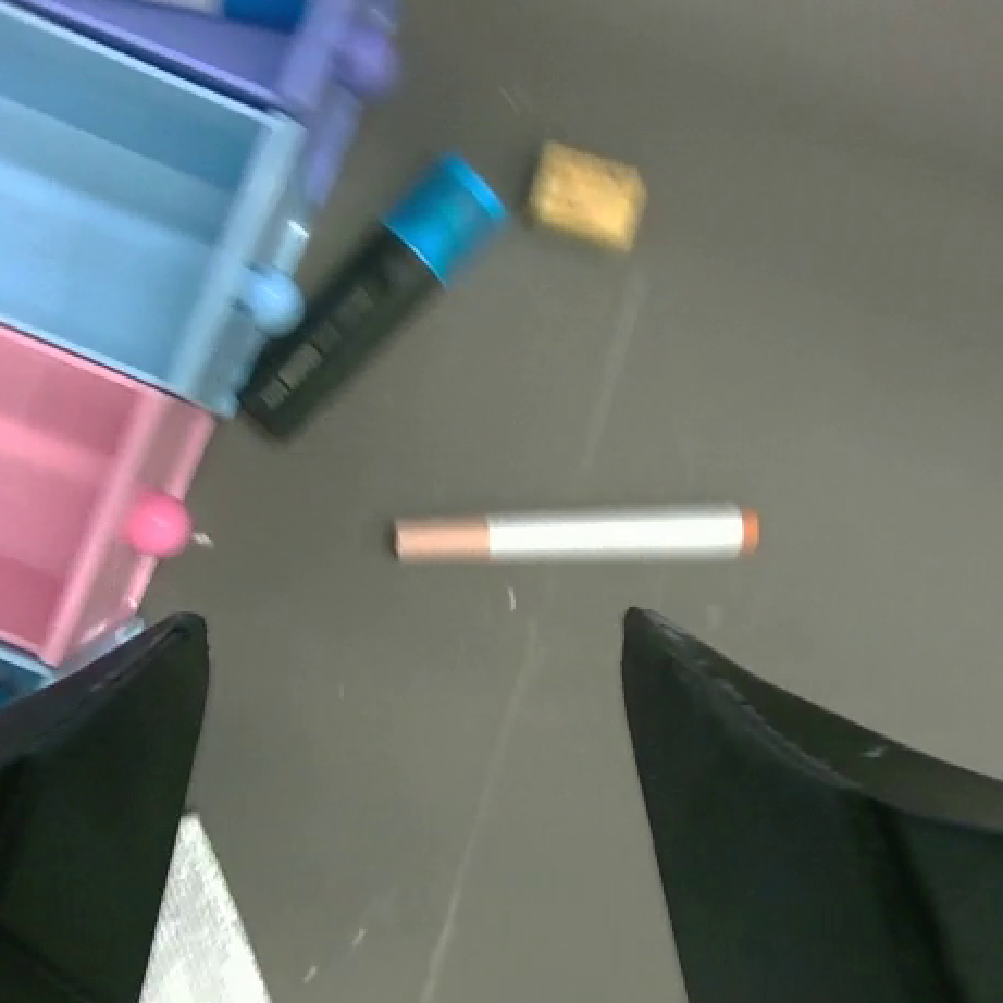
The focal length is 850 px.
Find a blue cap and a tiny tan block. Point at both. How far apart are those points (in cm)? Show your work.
Blue cap: pixel (453, 212), depth ≈ 27.2 cm
Tiny tan block: pixel (590, 196), depth ≈ 27.7 cm
Gap across the image ≈ 4.6 cm
Depth gap = 27.7 - 27.2 = 0.5 cm
Total distance = √(gap across the image² + depth gap²) = √(4.6² + 0.5²) = 4.6 cm
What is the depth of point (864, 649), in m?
0.300
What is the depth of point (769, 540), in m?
0.297
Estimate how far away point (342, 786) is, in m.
0.293
